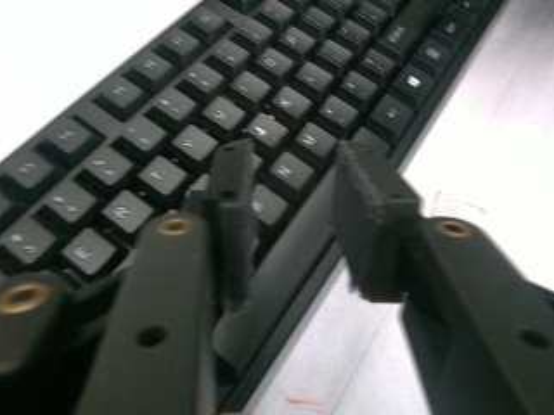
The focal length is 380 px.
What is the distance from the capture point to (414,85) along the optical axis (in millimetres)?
179

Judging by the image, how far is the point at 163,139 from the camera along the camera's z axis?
15.1 centimetres

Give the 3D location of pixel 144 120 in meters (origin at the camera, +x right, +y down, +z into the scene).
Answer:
(-0.054, -0.036, 0.152)

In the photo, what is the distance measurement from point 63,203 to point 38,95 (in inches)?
3.06

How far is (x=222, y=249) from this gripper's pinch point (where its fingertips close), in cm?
3.2

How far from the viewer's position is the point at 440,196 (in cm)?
17.7

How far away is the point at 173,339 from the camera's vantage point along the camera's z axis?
0.052m

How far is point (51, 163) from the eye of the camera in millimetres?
140

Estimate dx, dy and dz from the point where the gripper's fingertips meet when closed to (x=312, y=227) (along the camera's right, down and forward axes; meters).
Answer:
(0.011, 0.012, 0.037)

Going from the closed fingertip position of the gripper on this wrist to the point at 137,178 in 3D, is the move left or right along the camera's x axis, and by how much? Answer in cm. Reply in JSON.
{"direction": "left", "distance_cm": 5.6}

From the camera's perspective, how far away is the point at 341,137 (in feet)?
0.538

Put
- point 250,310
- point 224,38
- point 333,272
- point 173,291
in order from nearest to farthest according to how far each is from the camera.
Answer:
point 173,291 < point 250,310 < point 333,272 < point 224,38

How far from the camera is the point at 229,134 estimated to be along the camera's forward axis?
0.156 m

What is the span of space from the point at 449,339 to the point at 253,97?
12.7 centimetres

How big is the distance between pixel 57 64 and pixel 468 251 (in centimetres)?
20.4

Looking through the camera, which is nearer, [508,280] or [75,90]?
[508,280]

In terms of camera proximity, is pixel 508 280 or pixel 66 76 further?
pixel 66 76

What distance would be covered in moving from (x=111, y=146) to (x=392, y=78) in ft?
0.436

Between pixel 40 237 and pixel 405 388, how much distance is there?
0.467 ft

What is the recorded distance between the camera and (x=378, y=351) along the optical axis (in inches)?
5.68

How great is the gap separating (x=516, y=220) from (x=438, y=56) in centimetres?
8.8

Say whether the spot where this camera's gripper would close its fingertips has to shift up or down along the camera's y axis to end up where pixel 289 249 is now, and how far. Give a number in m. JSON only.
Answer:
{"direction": "down", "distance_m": 0.020}

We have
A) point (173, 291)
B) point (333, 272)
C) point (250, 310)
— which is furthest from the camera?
point (333, 272)

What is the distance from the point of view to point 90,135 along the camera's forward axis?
14.7 centimetres

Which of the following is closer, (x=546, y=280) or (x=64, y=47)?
(x=546, y=280)

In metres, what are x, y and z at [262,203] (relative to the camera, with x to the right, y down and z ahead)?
(-0.006, -0.002, 0.144)

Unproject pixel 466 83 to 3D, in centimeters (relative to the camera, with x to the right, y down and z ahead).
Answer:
(10.5, -6.9, 20.9)
